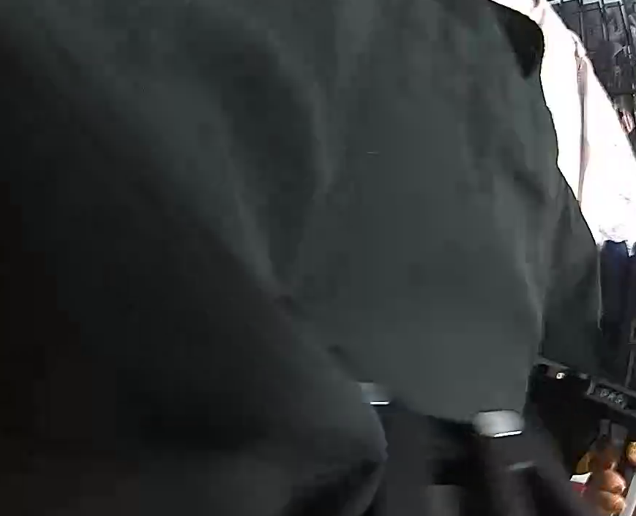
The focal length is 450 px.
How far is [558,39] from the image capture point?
0.520 metres

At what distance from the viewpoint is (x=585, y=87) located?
0.554 metres

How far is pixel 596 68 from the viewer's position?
3.317ft

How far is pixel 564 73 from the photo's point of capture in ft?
1.692

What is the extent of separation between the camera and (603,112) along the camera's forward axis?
635 millimetres
